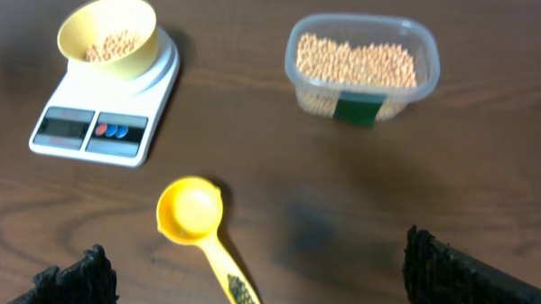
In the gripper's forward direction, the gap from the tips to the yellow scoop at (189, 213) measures 182 millimeters.
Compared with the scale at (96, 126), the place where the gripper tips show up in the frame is lower.
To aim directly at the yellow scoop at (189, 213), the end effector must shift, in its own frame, down.
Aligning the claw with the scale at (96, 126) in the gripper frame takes 190 millimeters to the left and 39 millimeters down.
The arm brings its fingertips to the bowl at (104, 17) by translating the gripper 194 millimeters to the left, 84 millimeters up and 355 millimeters forward.
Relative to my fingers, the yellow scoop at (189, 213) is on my left.
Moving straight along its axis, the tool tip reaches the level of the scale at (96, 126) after 272 millimeters.
